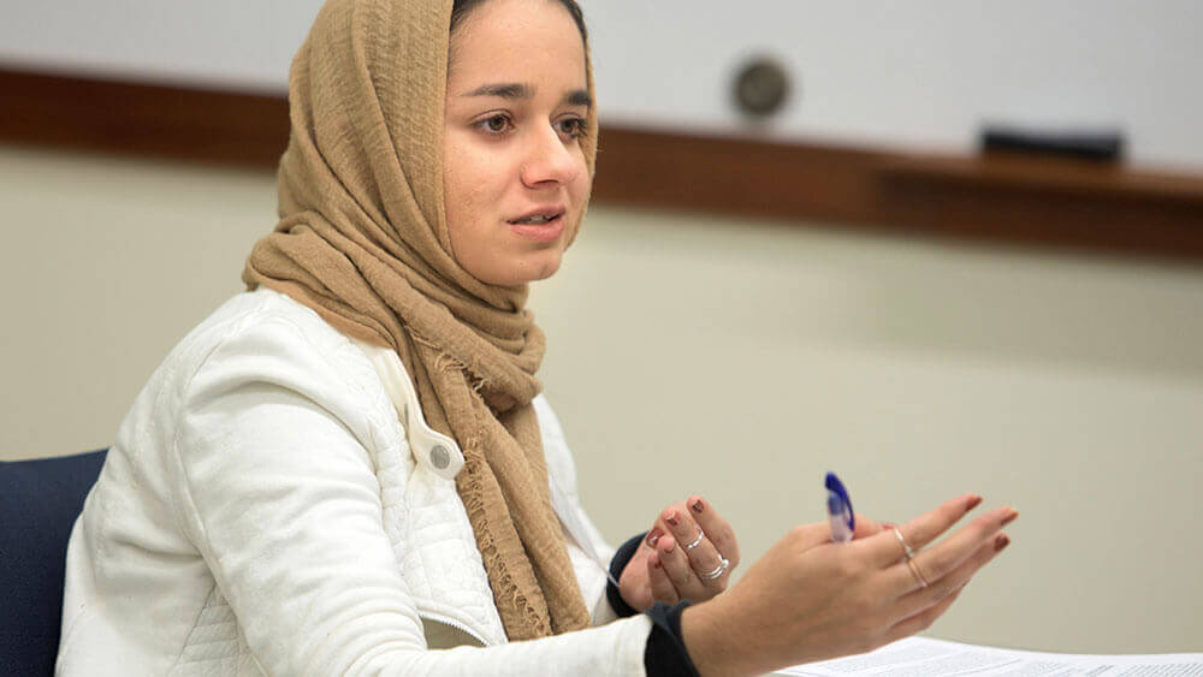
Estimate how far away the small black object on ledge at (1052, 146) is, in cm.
471.3
